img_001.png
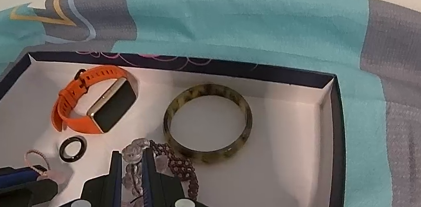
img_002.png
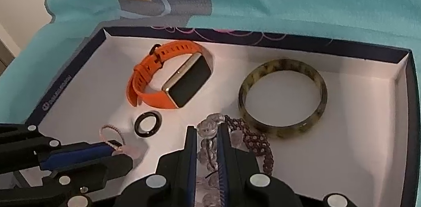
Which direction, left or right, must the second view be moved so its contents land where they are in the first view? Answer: Left.
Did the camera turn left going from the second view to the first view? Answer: No.
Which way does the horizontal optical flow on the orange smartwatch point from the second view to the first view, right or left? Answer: Left.
